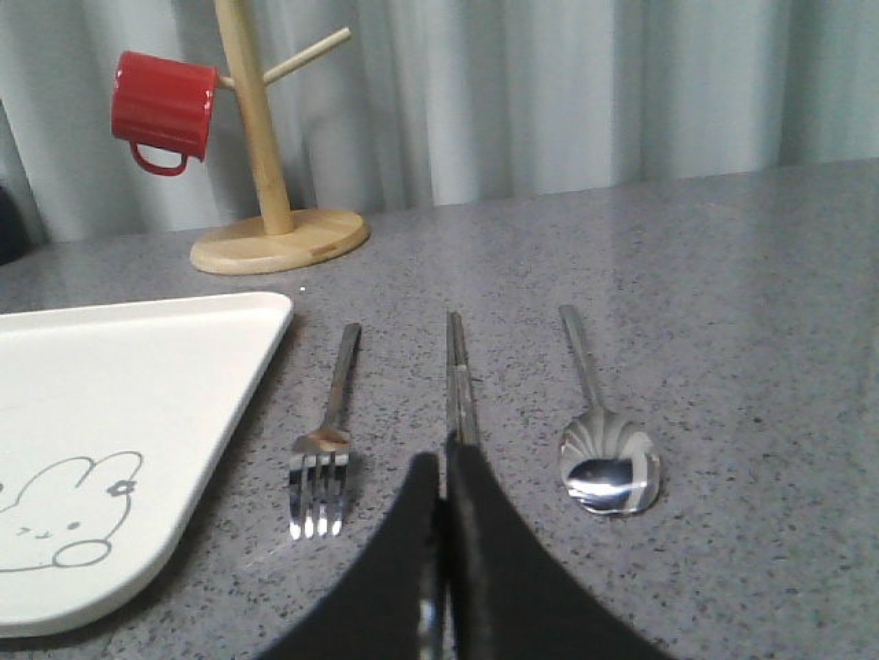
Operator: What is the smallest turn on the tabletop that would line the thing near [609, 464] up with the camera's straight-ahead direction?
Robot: ~2 deg
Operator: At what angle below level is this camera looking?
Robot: ~25 deg
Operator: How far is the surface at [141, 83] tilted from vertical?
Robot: ~14 deg
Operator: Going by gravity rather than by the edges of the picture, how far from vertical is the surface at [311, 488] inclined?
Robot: ~53 deg
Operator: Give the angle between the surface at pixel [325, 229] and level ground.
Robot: ~1 deg
